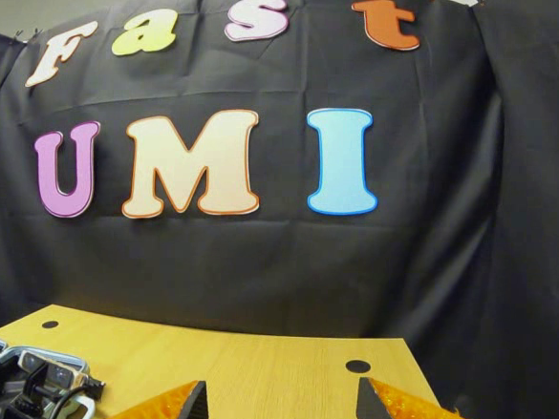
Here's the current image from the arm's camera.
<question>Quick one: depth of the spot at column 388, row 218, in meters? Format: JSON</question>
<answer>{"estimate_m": 0.737}</answer>
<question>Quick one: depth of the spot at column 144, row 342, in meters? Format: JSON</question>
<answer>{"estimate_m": 0.652}</answer>
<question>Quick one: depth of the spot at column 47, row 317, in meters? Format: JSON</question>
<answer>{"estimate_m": 0.739}</answer>
